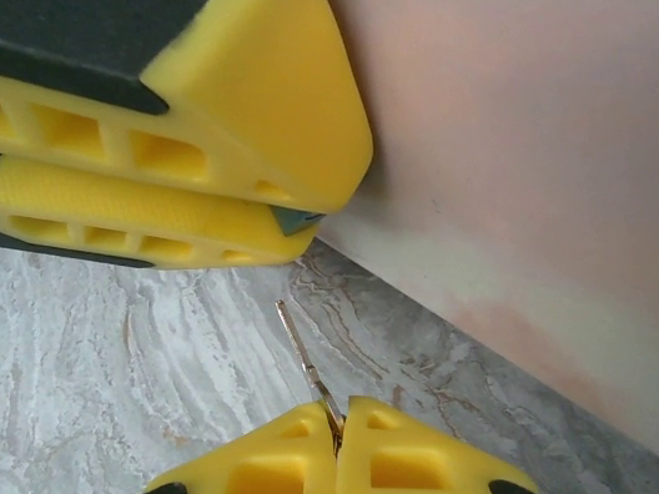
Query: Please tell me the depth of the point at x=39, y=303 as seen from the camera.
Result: About 10.0 inches
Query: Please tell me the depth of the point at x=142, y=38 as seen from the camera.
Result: About 2.1 inches
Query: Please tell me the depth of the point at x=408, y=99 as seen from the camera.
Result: About 3.1 inches
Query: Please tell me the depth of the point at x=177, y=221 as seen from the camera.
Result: About 3.5 inches
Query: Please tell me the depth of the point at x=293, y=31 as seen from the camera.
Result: About 2.6 inches
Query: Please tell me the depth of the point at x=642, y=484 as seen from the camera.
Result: About 5.8 inches
